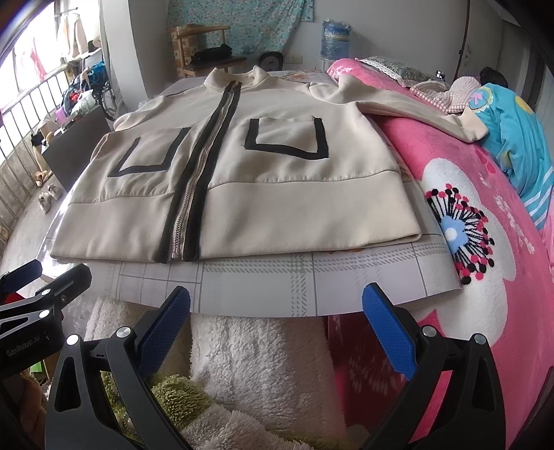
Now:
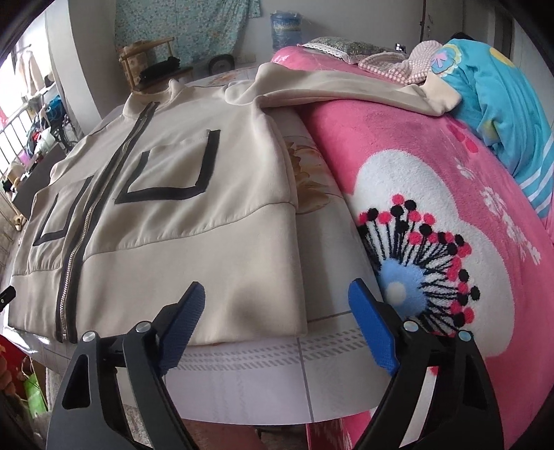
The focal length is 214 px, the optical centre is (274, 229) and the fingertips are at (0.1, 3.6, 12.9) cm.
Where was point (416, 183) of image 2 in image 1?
[457, 179]
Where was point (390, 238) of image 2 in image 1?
[445, 205]
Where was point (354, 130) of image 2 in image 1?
[420, 142]
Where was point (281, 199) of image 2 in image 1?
[395, 169]
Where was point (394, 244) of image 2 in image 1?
[448, 209]
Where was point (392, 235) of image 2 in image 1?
[446, 204]
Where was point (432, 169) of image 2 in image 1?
[466, 175]
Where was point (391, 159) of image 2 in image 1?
[443, 164]
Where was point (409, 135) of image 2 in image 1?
[452, 152]
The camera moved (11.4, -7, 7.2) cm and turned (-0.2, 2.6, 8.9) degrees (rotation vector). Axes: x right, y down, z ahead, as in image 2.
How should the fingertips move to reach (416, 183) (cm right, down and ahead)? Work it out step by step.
Same point in image 1: (457, 179)
Lens distortion: too large to triangulate
Depth by eye: about 15.2 cm
Right of the camera: about 12.2 cm
Down from the camera: about -4.0 cm
From the fingertips = (right, down, depth) - fingertips = (12.2, -4.0, 15.2) - (0.1, 3.6, 12.9) = (12.1, -7.6, 2.3) cm
Would the fingertips close on that exact spot? no
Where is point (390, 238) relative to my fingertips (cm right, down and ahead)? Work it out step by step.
Same point in image 1: (445, 205)
Lens distortion: too large to triangulate
Depth by eye: about 14.1 cm
Right of the camera: about 8.5 cm
Down from the camera: about 0.7 cm
From the fingertips = (right, down, depth) - fingertips = (8.5, 0.7, 14.1) - (0.1, 3.6, 12.9) = (8.4, -2.9, 1.2) cm
Would the fingertips close on that exact spot? no
